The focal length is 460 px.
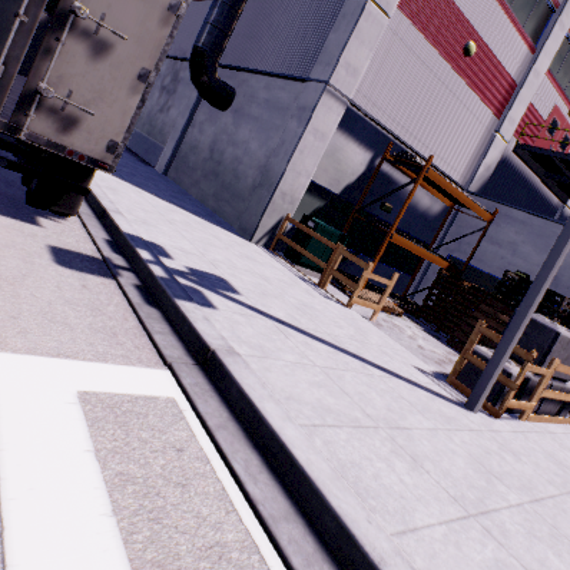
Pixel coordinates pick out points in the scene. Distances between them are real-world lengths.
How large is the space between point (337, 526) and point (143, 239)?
588cm

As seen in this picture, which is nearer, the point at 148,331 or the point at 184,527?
the point at 184,527

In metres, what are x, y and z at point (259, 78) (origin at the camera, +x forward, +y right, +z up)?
(15.50, -0.81, 7.14)

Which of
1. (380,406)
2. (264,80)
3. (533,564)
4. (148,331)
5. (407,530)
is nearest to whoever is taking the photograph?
(407,530)

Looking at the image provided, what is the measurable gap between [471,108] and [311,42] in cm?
641

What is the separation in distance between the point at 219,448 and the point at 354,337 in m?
4.85

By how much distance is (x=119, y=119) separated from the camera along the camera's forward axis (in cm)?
665

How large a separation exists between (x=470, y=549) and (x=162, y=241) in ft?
22.2

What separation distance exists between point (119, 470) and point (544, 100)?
2076 centimetres

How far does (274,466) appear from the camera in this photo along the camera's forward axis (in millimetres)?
3911

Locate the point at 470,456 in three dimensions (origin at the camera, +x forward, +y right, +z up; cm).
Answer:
(548, 226, -206)

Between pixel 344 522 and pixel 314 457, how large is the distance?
0.65 m

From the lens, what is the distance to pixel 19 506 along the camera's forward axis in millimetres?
2706

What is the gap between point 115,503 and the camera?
9.80ft

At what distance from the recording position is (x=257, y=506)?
340 cm

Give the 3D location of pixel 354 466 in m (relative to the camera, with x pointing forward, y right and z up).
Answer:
(4.06, 0.63, -1.57)

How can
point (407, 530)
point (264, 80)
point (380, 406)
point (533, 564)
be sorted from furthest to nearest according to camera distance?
point (264, 80) > point (380, 406) > point (533, 564) > point (407, 530)

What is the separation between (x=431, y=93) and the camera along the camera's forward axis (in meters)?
14.5

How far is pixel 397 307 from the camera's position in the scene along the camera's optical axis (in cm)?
1415

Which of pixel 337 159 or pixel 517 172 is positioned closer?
pixel 337 159

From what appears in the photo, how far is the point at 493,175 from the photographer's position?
58.9ft

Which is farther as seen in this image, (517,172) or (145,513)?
(517,172)

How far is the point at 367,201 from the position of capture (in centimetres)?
1504
